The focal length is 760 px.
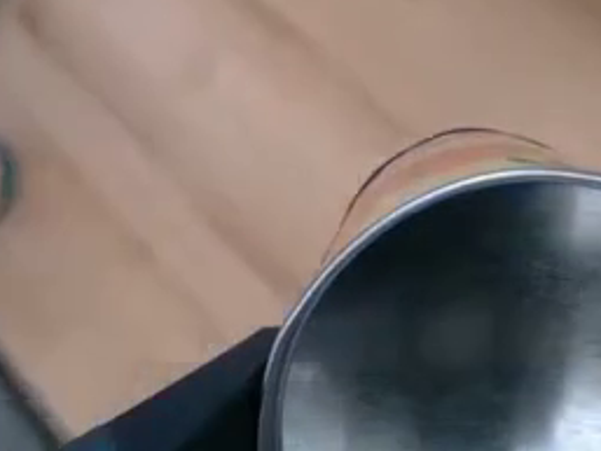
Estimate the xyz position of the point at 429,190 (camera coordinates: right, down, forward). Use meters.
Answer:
(0.014, -0.004, 0.082)

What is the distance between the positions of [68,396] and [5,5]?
31.9cm

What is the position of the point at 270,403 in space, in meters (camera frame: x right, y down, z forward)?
(-0.003, 0.021, 0.093)

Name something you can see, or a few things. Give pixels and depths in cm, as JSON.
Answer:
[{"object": "silver lid", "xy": [527, 396], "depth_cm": 8.4}]

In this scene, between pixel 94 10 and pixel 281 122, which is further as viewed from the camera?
pixel 94 10

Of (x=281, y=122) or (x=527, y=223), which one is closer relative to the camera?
(x=527, y=223)

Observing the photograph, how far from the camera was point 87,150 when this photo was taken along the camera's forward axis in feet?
2.007

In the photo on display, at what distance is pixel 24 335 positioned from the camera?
632 mm

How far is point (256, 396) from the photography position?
0.299 feet

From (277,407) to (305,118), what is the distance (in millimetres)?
424

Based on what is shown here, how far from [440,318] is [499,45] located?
0.385 metres

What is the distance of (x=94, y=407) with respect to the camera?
23.04 inches

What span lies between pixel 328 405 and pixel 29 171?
0.598m

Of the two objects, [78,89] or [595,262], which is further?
[78,89]

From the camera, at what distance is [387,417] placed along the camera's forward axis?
0.086 meters

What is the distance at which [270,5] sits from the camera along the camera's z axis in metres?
0.530

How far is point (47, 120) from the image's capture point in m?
0.638

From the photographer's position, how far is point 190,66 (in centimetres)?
56.3
